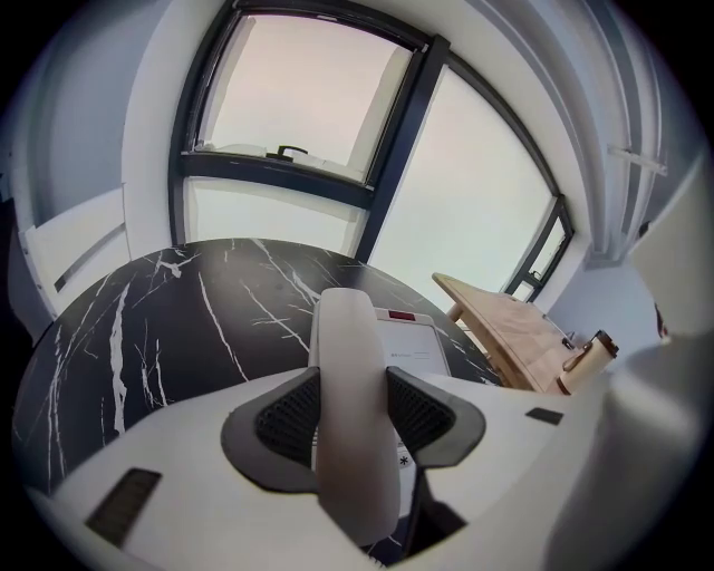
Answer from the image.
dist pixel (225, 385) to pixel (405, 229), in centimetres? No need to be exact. 95 centimetres
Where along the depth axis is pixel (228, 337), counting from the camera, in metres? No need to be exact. 0.18 metres
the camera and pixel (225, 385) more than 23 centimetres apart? No
